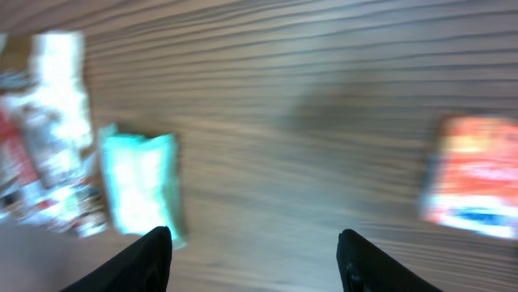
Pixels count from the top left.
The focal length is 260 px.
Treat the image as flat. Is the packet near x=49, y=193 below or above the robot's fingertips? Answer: above
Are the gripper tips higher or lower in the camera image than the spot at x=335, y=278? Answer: higher
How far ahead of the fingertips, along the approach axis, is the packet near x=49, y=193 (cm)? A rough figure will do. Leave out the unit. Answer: 17
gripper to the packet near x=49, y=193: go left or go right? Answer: left
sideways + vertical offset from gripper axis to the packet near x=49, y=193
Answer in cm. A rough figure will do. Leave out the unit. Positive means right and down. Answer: [-23, 10]
